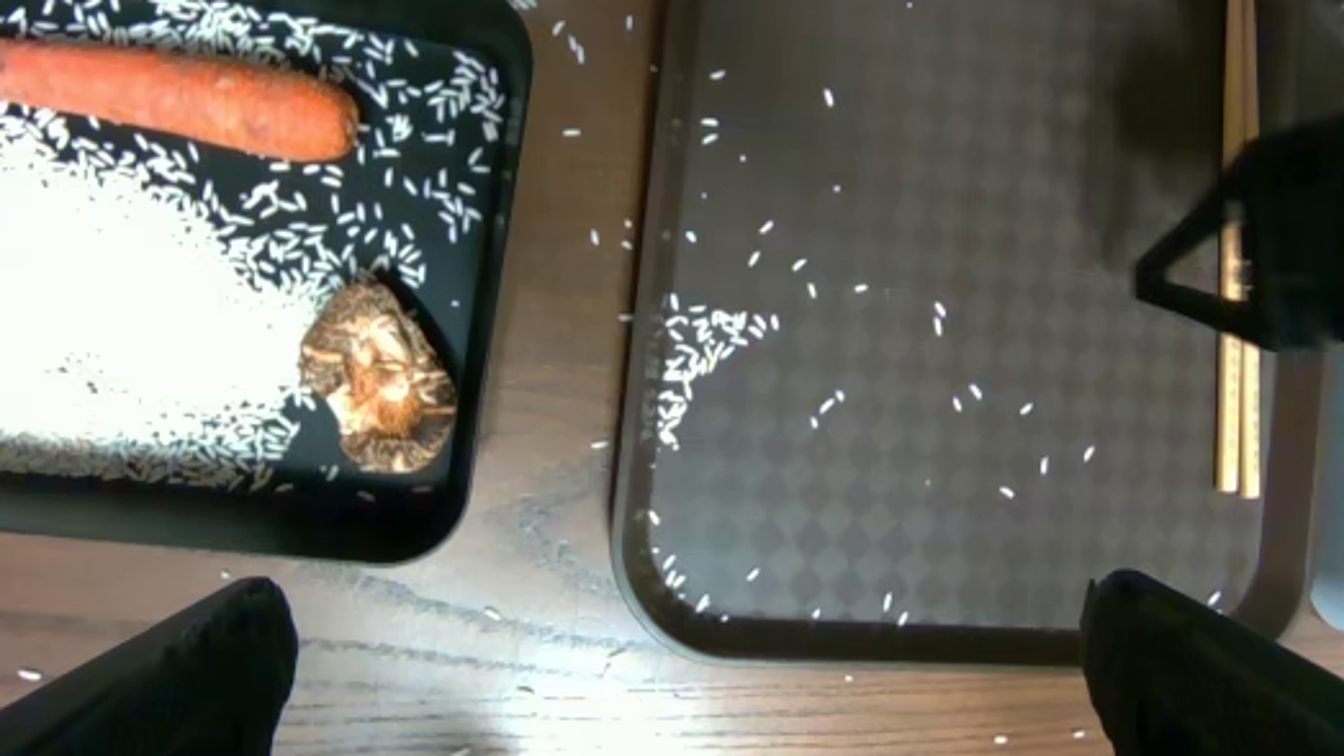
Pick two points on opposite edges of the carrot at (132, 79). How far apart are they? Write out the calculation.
Actual span ≈ 2.4 cm
Edges: (125, 123), (138, 49)
Span in pixels = √((138 - 125)² + (123 - 49)²) = 75 px
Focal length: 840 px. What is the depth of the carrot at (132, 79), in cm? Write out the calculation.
Distance = focal length · actual span / span in pixels = 840 · 2.4 / 75 = 26.9 cm
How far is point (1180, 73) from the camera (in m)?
0.355
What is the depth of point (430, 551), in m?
0.288
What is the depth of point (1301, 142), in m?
0.239
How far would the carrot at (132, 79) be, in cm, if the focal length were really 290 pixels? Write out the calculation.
Distance = focal length · actual span / span in pixels = 290 · 2.4 / 75 = 9.3 cm
